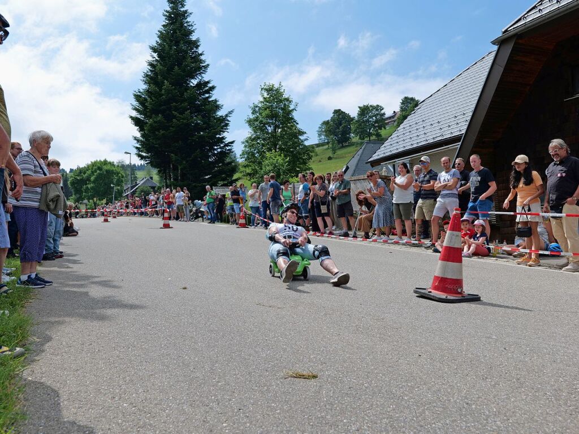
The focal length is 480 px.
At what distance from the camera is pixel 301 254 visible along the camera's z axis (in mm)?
7195

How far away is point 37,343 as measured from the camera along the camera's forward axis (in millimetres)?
3902

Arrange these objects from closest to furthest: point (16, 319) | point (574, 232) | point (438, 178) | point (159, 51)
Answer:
point (16, 319)
point (574, 232)
point (438, 178)
point (159, 51)

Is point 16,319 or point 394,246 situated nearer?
point 16,319

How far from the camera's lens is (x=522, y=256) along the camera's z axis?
9.70m

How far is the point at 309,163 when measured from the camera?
2987 inches

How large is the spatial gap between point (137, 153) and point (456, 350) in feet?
155

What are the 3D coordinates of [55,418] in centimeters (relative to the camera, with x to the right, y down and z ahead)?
(-124, 107, 254)

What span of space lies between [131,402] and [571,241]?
762cm

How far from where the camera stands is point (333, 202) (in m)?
16.7

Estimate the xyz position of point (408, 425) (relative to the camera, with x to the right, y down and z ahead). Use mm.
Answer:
(612, 1069, 2461)

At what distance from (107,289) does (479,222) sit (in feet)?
24.6

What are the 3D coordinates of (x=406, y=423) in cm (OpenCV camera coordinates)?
(61, 107, 248)

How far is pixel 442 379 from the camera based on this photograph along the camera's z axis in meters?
3.07

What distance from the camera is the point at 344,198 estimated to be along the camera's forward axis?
14.9 metres

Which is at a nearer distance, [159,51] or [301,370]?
[301,370]

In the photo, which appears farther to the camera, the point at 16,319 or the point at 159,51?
the point at 159,51

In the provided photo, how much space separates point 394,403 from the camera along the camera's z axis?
2723 mm

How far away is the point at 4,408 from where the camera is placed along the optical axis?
255 cm

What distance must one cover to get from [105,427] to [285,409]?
94 cm

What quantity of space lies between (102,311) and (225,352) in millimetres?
2061

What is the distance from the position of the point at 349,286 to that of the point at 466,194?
19.6ft

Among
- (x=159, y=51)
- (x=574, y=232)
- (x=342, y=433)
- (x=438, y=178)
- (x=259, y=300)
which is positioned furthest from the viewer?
(x=159, y=51)
